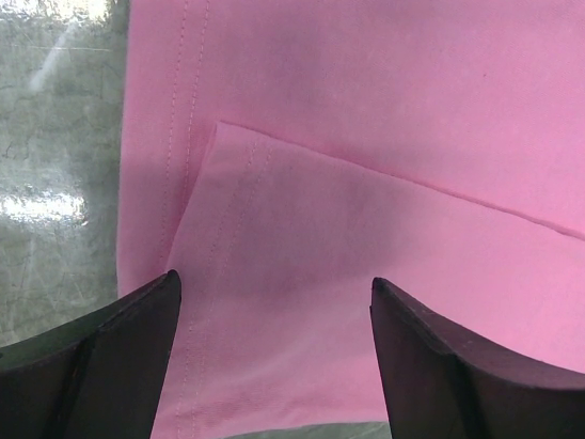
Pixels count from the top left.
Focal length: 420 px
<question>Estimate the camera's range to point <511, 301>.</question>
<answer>Estimated at 21.6 cm.</answer>
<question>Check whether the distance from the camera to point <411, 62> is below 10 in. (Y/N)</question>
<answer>Y.</answer>
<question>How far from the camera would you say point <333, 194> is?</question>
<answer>The camera is 16.4 cm from point <333, 194>.</answer>
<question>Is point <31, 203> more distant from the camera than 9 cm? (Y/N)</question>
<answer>Y.</answer>
